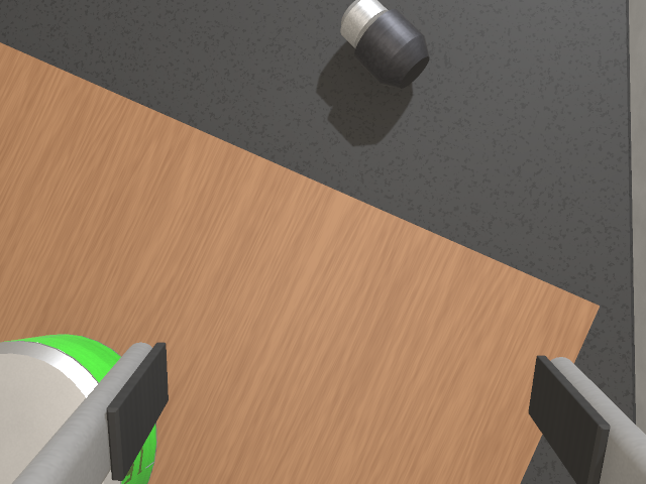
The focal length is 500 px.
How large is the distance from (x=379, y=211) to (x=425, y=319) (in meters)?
0.05

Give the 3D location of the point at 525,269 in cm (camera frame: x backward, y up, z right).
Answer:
(-19.6, -1.1, 8.0)

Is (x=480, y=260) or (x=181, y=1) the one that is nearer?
(x=480, y=260)

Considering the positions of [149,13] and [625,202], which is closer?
[625,202]

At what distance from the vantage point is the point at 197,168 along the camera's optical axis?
0.21m

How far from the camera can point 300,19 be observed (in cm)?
21.8

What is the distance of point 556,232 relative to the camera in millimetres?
196

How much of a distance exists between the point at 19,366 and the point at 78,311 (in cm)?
3.9

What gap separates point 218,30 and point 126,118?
0.06 metres

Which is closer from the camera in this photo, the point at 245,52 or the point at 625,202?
the point at 625,202

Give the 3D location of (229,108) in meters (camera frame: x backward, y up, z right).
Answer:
(-0.218, 0.058, -0.041)

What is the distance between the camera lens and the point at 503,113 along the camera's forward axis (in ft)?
0.67

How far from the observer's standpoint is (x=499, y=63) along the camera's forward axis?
0.20m

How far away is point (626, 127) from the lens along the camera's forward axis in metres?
0.20

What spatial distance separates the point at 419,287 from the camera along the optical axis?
198 mm

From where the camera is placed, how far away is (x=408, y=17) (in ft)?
0.69

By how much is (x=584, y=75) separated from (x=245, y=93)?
0.14 metres
